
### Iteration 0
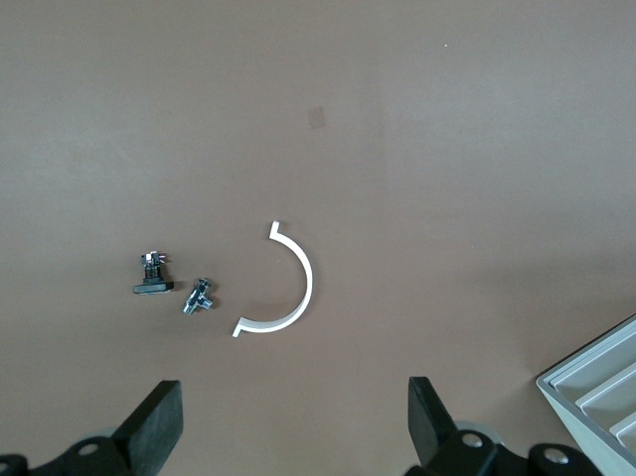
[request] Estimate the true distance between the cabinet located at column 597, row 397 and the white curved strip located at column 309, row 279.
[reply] I'd say 17.8 inches.

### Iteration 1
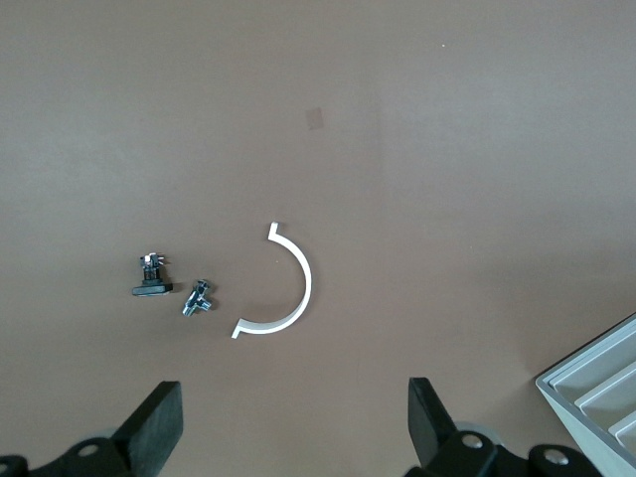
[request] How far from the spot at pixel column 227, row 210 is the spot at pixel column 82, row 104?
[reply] I'd say 10.2 inches.

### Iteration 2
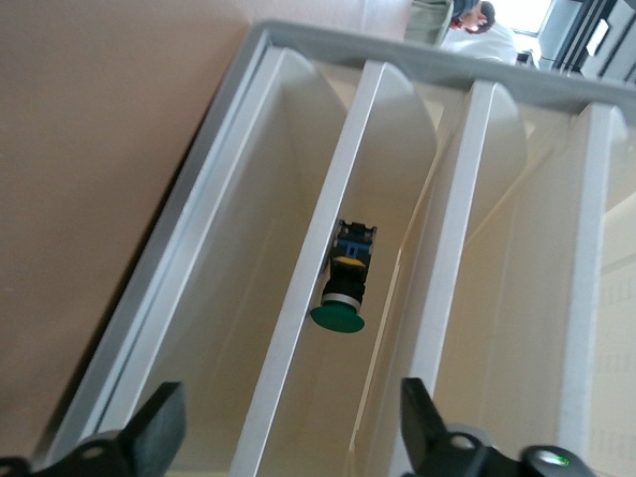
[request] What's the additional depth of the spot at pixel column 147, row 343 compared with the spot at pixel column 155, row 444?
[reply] The spot at pixel column 147, row 343 sits 3.1 inches further back.

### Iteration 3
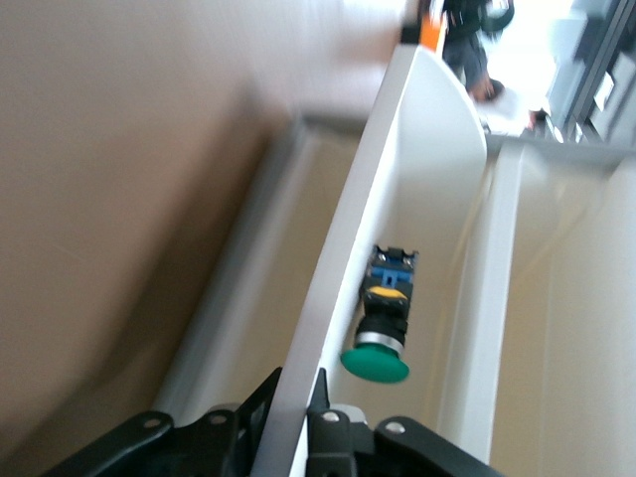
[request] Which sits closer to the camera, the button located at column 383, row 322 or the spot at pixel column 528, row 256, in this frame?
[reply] Pretty sure it's the button located at column 383, row 322.
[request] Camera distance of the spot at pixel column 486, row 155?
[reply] About 9.6 inches.
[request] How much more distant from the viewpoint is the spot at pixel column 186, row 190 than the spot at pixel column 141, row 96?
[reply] Looks like 1.5 inches.
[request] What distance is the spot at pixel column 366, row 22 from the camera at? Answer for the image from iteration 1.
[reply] The spot at pixel column 366, row 22 sits about 21.6 inches away.
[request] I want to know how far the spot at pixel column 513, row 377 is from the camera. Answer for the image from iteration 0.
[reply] Roughly 25.5 inches.

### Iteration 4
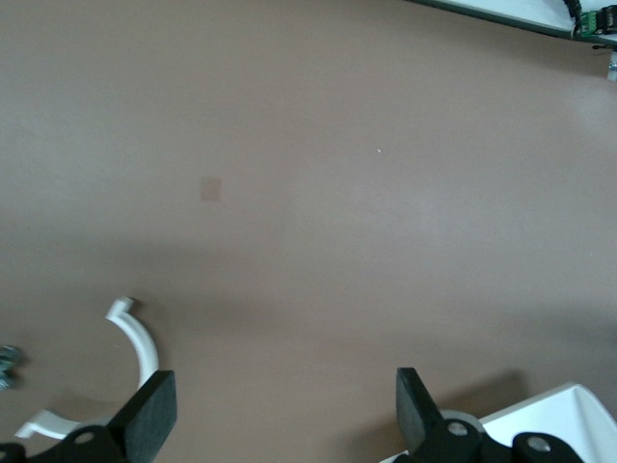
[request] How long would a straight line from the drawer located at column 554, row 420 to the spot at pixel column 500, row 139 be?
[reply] About 13.7 inches, straight-line.
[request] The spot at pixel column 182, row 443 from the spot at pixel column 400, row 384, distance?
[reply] They're about 17.1 inches apart.
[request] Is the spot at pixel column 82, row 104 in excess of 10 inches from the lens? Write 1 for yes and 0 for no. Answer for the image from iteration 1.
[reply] 1
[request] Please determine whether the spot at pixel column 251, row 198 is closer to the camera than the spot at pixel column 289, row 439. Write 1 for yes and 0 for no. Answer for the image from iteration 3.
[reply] 0
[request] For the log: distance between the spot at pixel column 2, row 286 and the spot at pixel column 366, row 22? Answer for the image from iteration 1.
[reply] Just about 27.2 inches.
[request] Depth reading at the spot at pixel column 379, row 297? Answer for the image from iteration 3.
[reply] It's roughly 8.0 inches from the lens.
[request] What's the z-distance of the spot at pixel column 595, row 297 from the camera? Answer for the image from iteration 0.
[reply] Maybe 24.6 inches.
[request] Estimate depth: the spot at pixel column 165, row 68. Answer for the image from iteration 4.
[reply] Its depth is about 17.6 inches.
